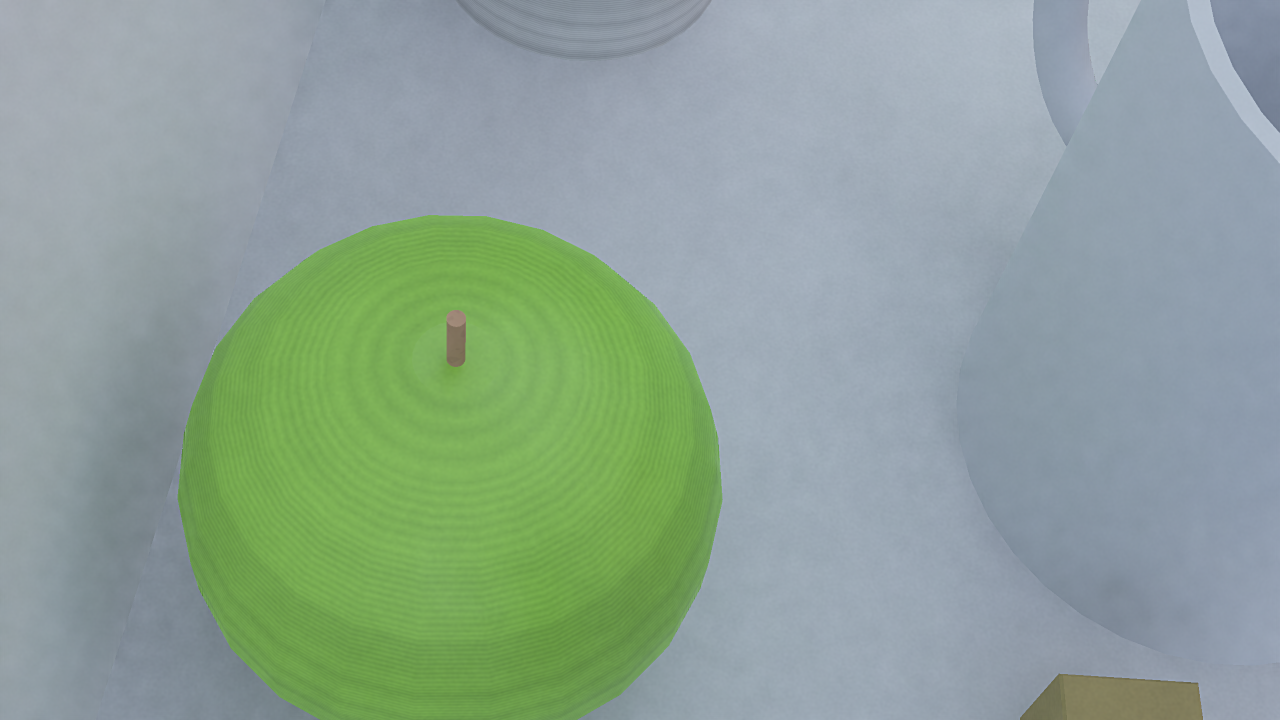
- Please report the distance between the lens and the spot at (35, 702). Roughly is fine.
- Looks like 24 centimetres.
- Pick the farther one: the spot at (1159, 34) or the spot at (651, 173).
- I think the spot at (651, 173).
- Is the spot at (542, 160) at a shallower depth than the spot at (643, 538)? Yes or no?
- No.
- Given the spot at (937, 577) and the spot at (425, 429), return the one closer to the camera.
- The spot at (425, 429), by the look of it.
- How much is the distance from the spot at (35, 702) to the spot at (542, 160)? Roughly is fine.
- Around 14 centimetres, point to point.
- Say how far the spot at (1159, 34) is from the spot at (651, 173). Roughly is fine.
- Around 13 centimetres.
